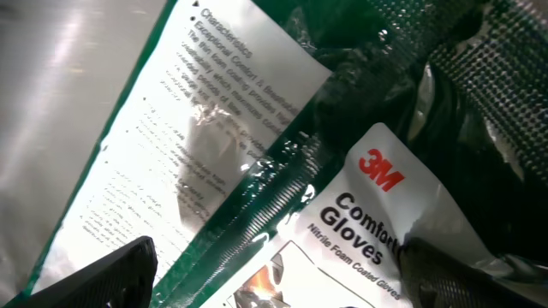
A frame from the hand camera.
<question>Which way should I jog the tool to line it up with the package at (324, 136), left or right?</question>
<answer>right</answer>
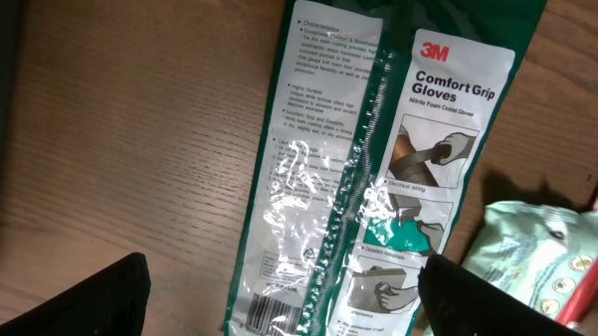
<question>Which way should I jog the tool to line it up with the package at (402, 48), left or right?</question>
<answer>right</answer>
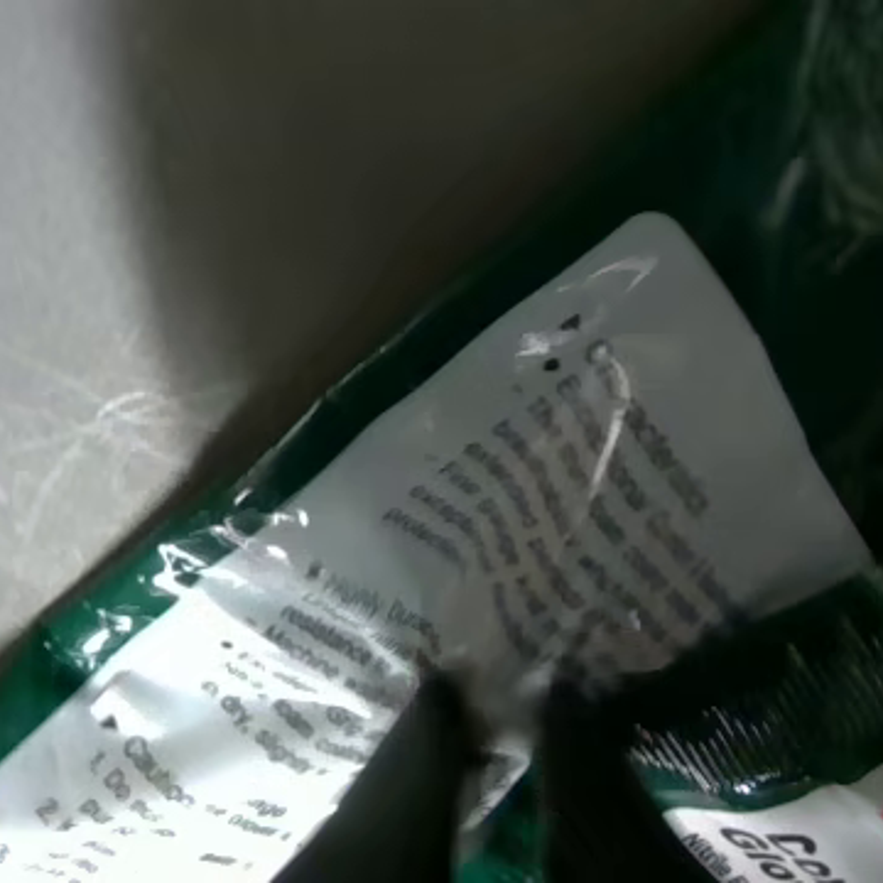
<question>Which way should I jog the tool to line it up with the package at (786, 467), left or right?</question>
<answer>right</answer>
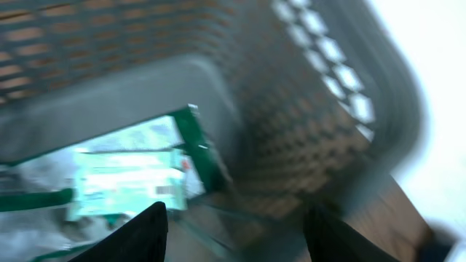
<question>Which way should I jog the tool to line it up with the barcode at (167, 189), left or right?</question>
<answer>left</answer>
